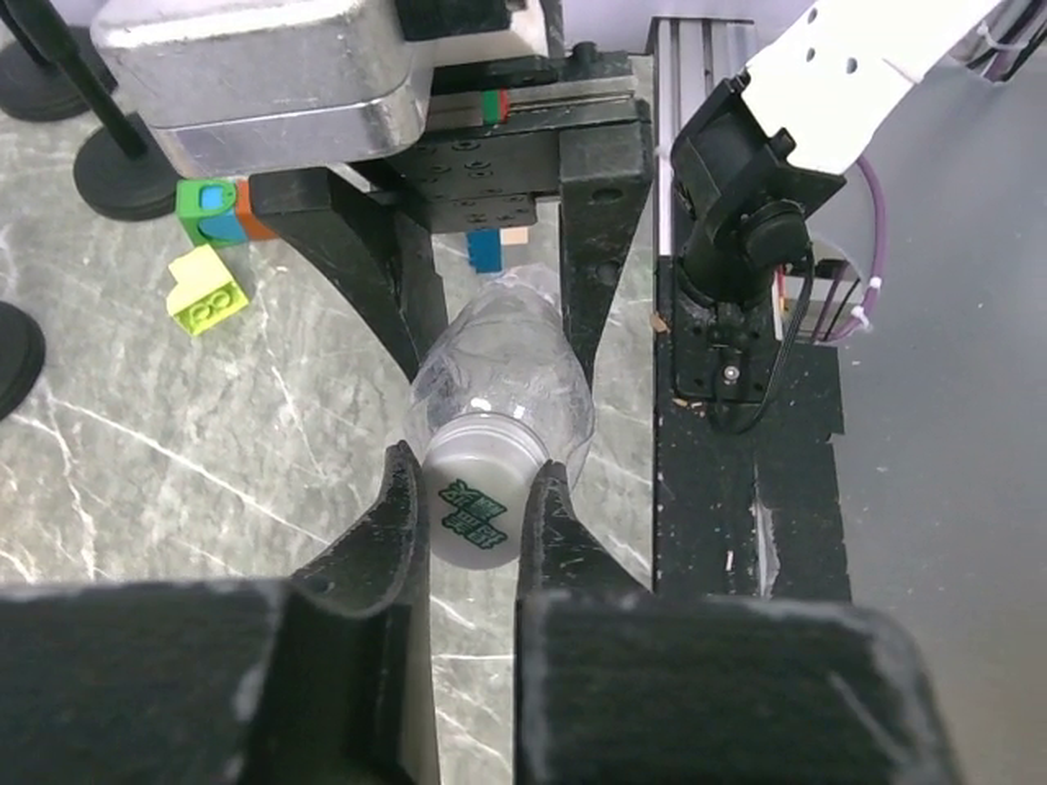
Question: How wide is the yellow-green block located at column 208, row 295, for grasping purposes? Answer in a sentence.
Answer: The true width of the yellow-green block located at column 208, row 295 is 0.046 meters.

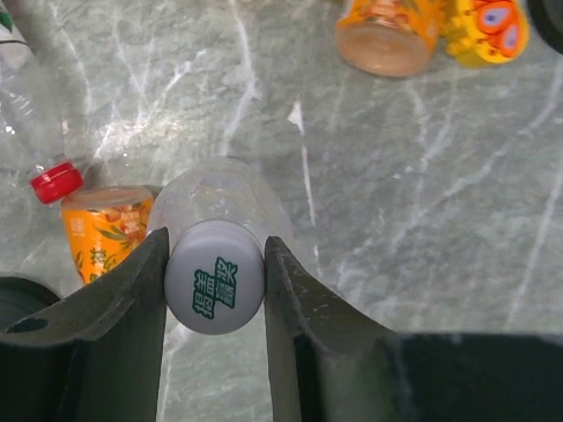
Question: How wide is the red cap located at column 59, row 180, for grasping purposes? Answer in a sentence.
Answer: The true width of the red cap located at column 59, row 180 is 0.021 meters.

